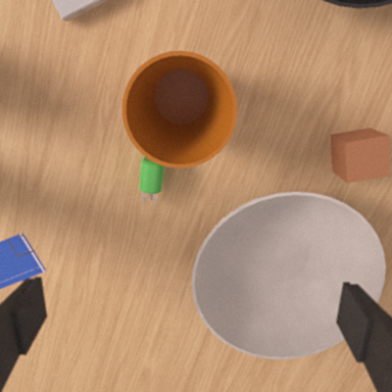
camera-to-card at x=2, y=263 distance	445mm
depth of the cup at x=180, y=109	387mm
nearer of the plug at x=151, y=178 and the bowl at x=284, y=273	the plug
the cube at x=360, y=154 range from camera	370mm
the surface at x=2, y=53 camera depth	369mm
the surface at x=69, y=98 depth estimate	385mm
